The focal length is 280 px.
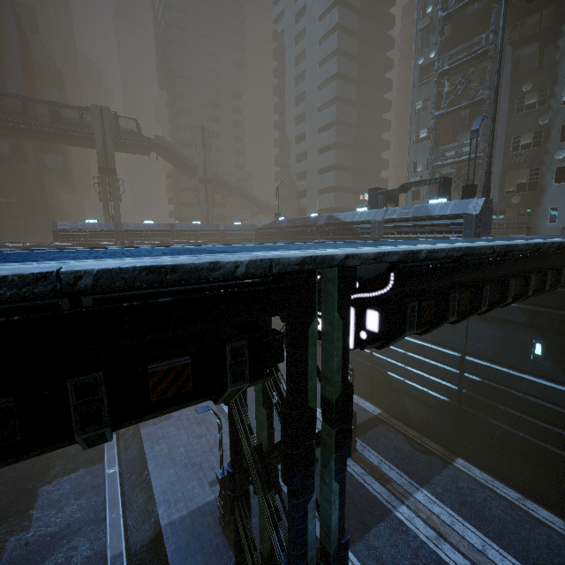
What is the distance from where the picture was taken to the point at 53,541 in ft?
41.6

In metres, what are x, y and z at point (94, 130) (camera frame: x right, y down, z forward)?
(-25.79, -20.84, 38.66)

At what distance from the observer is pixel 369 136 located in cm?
4381

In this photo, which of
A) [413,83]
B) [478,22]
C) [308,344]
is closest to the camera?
[308,344]

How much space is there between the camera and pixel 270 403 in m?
7.21

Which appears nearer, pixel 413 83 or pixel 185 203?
pixel 413 83

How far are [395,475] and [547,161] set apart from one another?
1003 inches

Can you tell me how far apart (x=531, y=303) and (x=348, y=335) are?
40.9 ft

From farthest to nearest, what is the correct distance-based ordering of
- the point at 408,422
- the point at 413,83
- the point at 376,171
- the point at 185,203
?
the point at 185,203
the point at 376,171
the point at 413,83
the point at 408,422

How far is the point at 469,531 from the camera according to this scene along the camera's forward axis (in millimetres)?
11852

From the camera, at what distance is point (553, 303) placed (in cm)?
1176

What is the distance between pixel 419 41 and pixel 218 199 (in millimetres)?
44022

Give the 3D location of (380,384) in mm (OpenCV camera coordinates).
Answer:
(6996, 7247, 20078)

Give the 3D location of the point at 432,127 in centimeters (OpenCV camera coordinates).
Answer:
(1398, -1447, 2639)

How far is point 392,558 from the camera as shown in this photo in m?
10.9

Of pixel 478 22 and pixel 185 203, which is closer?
pixel 478 22

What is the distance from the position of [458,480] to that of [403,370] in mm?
5936

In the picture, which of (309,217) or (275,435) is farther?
(309,217)

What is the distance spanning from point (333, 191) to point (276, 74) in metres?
26.4

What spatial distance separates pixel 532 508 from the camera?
42.0 ft

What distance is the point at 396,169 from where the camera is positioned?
68750mm

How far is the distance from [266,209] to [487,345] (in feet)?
163

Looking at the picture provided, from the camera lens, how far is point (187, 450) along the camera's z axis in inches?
651
